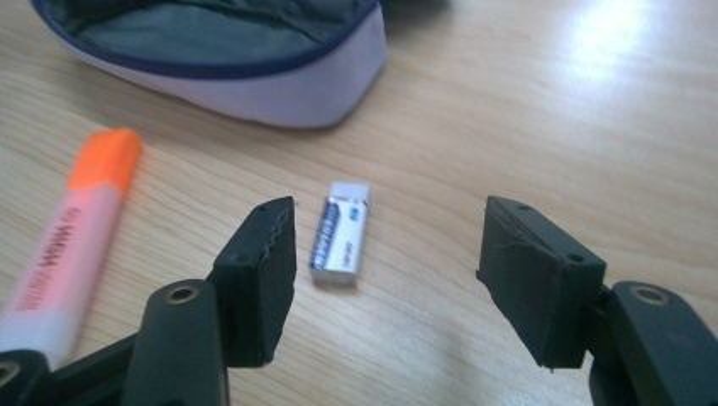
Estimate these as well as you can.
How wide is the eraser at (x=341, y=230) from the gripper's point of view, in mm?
Around 18 mm
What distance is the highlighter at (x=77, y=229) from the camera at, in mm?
Around 150 mm
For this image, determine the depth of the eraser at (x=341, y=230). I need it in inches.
Around 5.7 in
